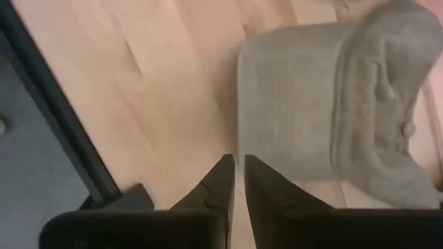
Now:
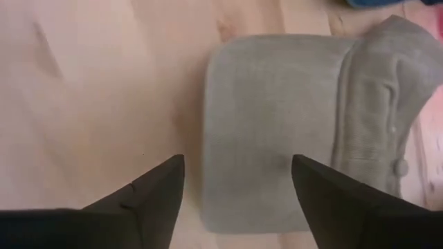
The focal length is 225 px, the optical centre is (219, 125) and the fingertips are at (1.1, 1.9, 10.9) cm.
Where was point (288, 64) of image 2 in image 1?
[297, 49]
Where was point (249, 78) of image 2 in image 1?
[268, 66]
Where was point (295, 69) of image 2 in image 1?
[302, 53]
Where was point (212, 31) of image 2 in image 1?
[239, 29]
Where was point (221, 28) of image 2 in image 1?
[246, 27]
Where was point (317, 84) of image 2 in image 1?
[320, 64]
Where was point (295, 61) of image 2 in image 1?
[302, 47]
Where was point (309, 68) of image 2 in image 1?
[313, 51]
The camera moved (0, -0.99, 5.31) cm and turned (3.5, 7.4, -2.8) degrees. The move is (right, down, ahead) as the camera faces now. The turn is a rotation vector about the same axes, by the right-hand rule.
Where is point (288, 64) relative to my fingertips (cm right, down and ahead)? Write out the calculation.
Same point in image 1: (297, 49)
Lens distortion: small
With the camera's turn undone = (297, 49) rotated by (-3.5, -7.4, 2.8) degrees = (268, 69)
Shift in x = 268 - 288 = -20 px
Pixels from centre = 268 - 219 = 49 px
Depth = (focal length · move right - pixels from centre · move ahead) / shift = (225 · 0 - 49 · 5.31) / (-20) = (0 - 260.19) / (-20) = -260.19 / (-20) = 13.0 cm
Right of the camera = (x - centre x) · depth / focal length = (288 - 219) · 13.0 / 225 = 4.0 cm
Down from the camera = (y - centre y) · depth / focal length = (64 - 125) · 13.0 / 225 = -3.5 cm
From the fingertips = (right, down, depth) - fingertips = (4.0, -3.5, 13.0) - (1.1, 1.9, 10.9) = (2.9, -5.4, 2.1) cm
Between the fingers? no
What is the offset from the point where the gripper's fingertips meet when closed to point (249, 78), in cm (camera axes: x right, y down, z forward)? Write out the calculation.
Same point in image 1: (268, 66)
Lens distortion: small, but the point shifts too little to triangulate reliably
Depth by eye ≈ 11.7 cm
Right of the camera = (x - centre x) · depth / focal length = (249 - 219) · 11.7 / 225 = 1.6 cm
Down from the camera = (y - centre y) · depth / focal length = (78 - 125) · 11.7 / 225 = -2.4 cm
From the fingertips = (right, down, depth) - fingertips = (1.6, -2.4, 11.7) - (1.1, 1.9, 10.9) = (0.5, -4.3, 0.8) cm
Between the fingers? no
